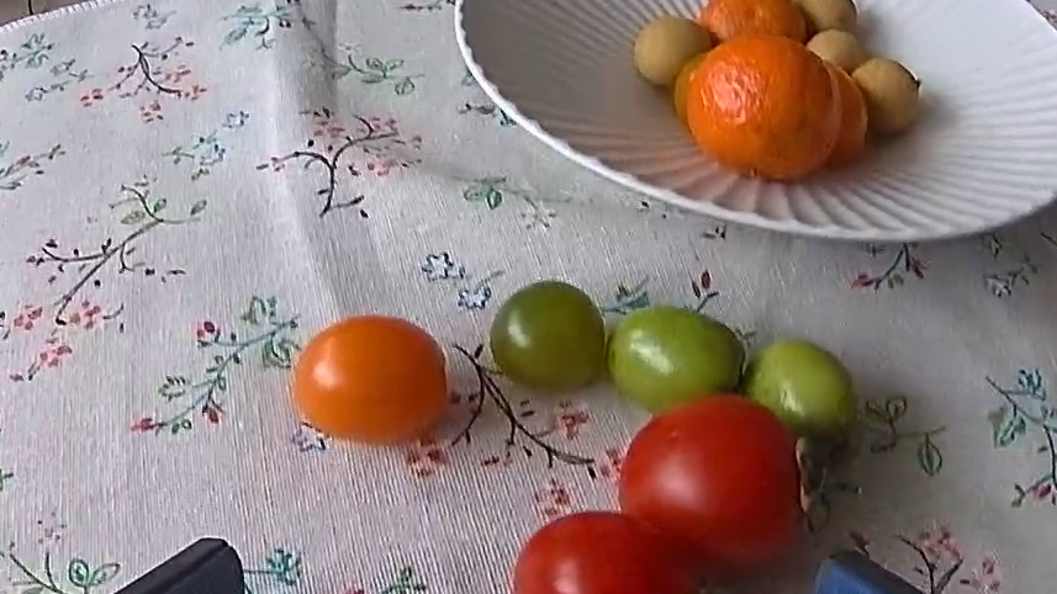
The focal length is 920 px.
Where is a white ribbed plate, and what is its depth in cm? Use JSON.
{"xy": [554, 9], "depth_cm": 29.8}
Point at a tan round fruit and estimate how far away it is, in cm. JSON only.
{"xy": [670, 42], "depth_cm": 28.2}
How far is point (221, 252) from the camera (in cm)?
26.1
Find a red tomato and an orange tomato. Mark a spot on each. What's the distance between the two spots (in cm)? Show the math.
Red tomato: at (712, 470), depth: about 17.8 cm
Orange tomato: at (369, 381), depth: about 20.4 cm
Offset in the image plane: about 7.4 cm
Depth offset = 20.4 - 17.8 = 2.6 cm
Total distance = sqrt(offset in the image plane^2 + depth offset^2) = sqrt(7.4^2 + 2.6^2) = 7.8 cm
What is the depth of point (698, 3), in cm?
32.5
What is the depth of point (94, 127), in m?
0.305
